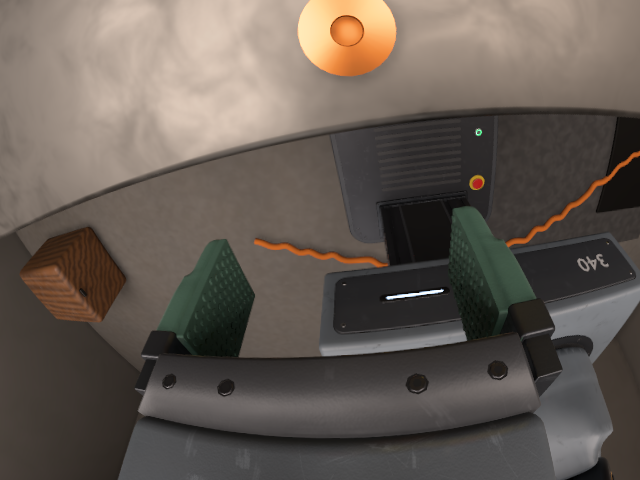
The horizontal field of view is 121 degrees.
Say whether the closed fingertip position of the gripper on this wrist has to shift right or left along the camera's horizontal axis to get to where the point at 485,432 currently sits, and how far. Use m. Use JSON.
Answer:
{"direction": "right", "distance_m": 0.021}

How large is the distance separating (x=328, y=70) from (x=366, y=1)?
1.96 inches

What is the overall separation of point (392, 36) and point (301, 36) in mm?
54

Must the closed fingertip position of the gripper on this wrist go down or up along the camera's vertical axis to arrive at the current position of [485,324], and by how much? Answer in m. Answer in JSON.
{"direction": "down", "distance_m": 0.018}

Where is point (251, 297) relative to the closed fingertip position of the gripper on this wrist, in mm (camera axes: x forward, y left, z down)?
(15, 43, 21)

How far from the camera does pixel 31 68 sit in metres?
0.16

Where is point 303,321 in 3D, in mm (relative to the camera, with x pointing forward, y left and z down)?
(1647, 92, 453)

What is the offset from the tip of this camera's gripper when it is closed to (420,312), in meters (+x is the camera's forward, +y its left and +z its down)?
(0.077, -0.063, 0.045)

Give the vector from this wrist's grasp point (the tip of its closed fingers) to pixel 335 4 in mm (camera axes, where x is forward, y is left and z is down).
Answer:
(7, 1, -143)

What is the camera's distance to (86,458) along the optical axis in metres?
1.53

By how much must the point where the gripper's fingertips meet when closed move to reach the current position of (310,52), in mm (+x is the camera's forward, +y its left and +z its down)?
(27, 15, -120)

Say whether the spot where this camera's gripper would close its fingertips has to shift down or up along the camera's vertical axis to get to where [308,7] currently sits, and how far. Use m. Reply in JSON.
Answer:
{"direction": "up", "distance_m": 0.142}

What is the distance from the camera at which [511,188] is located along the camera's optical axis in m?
1.04

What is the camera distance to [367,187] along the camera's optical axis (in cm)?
82.3

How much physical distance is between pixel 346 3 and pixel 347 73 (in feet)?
0.15

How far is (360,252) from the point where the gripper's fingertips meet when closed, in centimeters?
118.4

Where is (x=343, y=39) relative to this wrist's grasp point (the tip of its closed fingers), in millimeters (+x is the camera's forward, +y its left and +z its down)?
(33, -5, -135)

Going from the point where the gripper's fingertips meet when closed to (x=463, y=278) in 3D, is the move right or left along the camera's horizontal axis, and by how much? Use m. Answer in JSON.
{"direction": "right", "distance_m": 0.045}

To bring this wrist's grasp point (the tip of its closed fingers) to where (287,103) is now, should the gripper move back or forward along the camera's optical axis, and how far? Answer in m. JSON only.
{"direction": "forward", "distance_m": 0.066}

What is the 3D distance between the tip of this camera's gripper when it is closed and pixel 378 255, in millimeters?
1203
